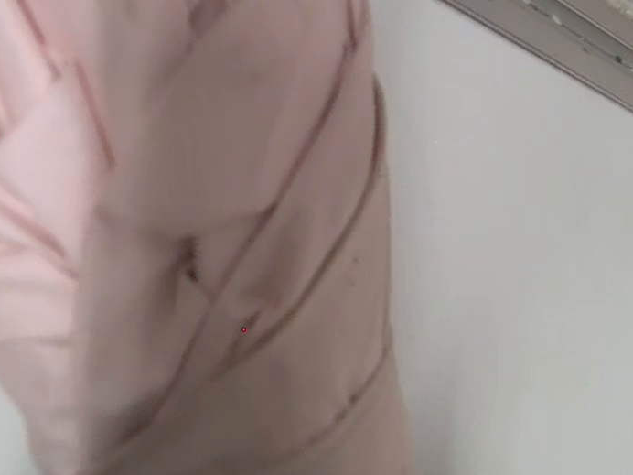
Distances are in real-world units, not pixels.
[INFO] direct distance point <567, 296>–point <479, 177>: 5 centimetres
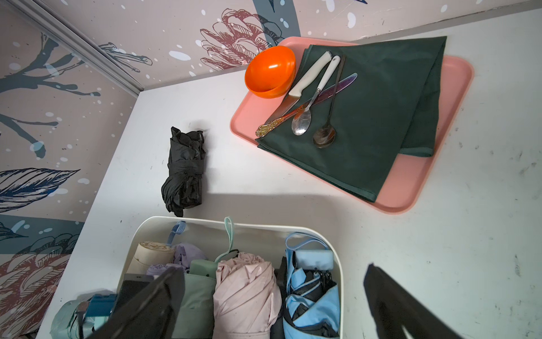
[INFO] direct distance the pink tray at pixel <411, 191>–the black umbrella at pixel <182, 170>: 41 centimetres
